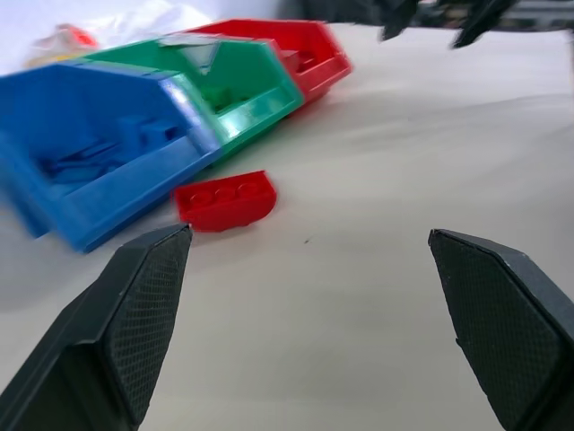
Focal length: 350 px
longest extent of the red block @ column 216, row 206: 5.9 cm
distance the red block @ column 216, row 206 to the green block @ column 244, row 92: 18.1 cm
